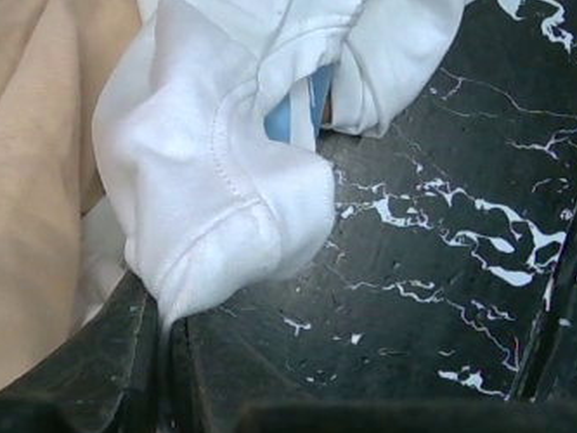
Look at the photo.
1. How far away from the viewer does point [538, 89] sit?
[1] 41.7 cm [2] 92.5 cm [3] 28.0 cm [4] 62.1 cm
[1]
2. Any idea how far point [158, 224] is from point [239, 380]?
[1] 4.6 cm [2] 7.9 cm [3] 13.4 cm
[1]
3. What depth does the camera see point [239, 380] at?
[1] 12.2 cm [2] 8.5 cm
[2]
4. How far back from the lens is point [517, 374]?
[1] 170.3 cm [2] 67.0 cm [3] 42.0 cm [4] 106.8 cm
[3]
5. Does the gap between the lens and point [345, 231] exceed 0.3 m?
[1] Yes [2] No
[1]
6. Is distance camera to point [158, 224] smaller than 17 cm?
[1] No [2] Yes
[2]
